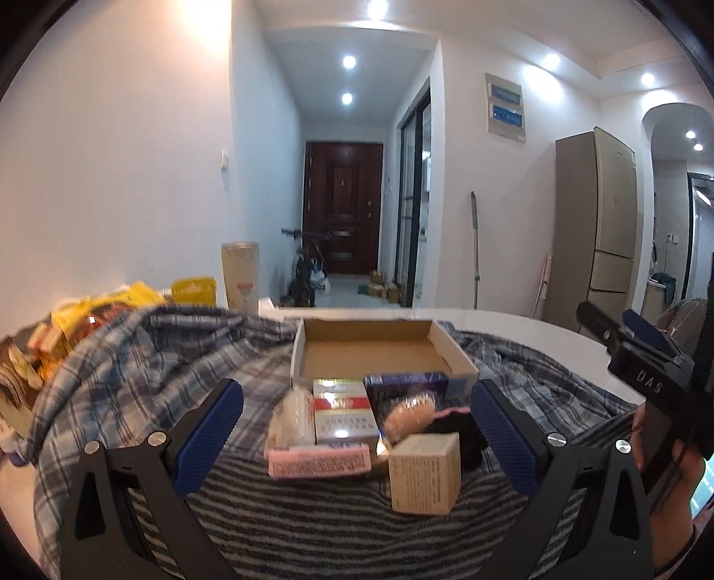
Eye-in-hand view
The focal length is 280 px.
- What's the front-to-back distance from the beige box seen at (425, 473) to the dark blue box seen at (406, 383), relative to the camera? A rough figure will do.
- 14 centimeters
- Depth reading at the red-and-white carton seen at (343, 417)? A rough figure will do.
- 24 centimeters
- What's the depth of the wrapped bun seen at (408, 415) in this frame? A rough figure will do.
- 25 centimeters
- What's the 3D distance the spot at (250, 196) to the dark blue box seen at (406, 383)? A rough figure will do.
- 181 centimeters
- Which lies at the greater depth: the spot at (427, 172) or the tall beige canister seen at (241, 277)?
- the spot at (427, 172)
